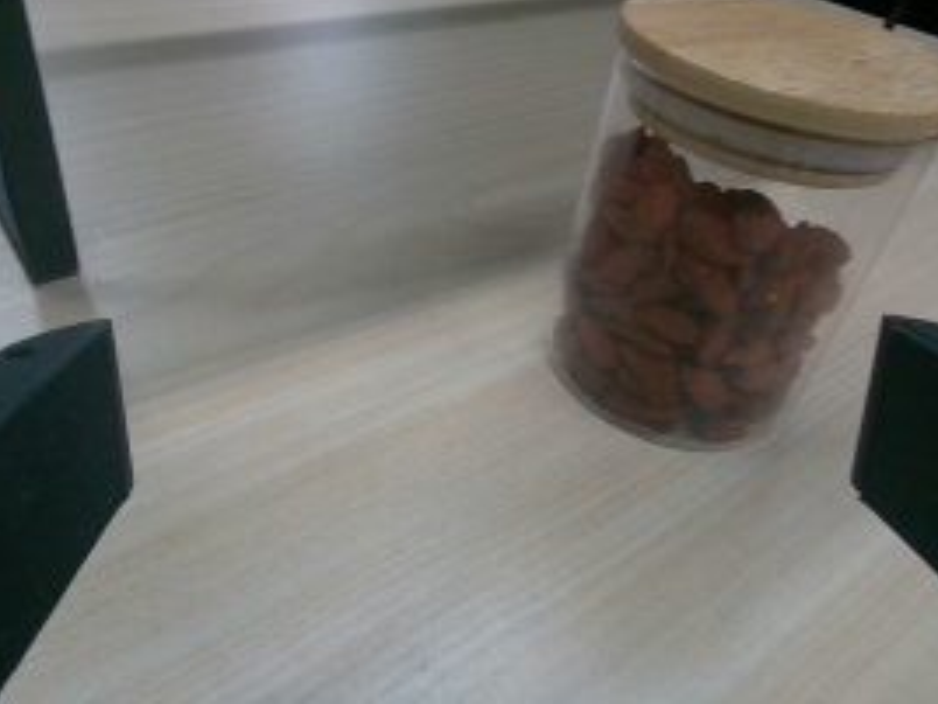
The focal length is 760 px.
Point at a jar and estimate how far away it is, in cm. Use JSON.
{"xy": [778, 113], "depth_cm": 15.5}
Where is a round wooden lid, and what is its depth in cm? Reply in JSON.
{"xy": [806, 68], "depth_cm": 16.8}
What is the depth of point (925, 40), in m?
0.636
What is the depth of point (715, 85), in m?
0.159
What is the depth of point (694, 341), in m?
0.191
